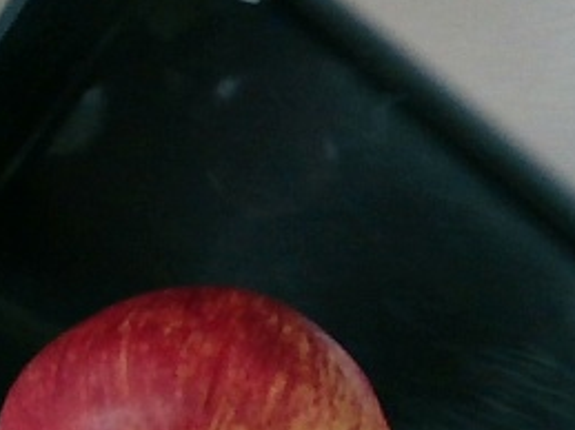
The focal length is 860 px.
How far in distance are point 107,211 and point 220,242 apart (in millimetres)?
42

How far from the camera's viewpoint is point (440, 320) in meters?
0.315

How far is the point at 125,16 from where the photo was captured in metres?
0.285

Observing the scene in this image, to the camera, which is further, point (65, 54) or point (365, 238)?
point (365, 238)

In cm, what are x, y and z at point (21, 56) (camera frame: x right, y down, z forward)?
(-6.8, -4.0, 21.5)

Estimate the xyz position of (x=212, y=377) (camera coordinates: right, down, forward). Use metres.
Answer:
(-0.012, 0.025, 0.133)

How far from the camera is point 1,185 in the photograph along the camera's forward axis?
304 millimetres

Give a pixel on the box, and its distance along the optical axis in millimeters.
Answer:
[458, 351], 318 millimeters

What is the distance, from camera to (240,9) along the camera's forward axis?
28.4 centimetres

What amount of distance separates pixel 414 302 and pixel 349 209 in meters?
0.042

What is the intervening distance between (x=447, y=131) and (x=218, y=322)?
0.557ft

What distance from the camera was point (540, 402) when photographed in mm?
323

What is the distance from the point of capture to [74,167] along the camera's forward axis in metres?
0.303

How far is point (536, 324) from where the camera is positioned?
1.030ft

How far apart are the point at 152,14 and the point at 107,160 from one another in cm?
5.3

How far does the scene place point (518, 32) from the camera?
0.284m

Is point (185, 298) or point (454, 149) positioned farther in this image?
point (454, 149)
